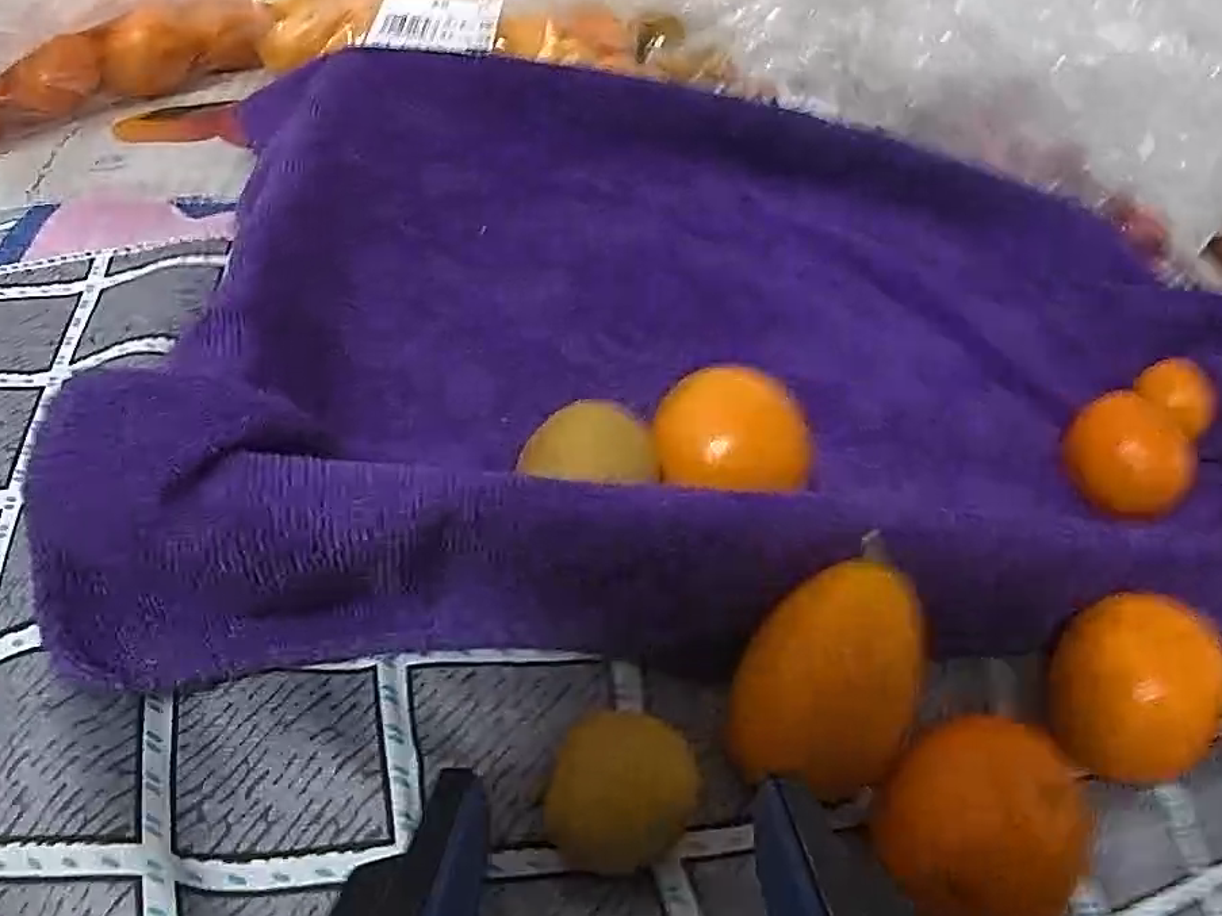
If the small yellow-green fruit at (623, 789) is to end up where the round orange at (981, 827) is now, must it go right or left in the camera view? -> right
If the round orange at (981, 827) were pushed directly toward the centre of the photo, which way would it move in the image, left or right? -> left
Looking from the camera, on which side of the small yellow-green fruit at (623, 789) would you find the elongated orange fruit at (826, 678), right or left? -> right
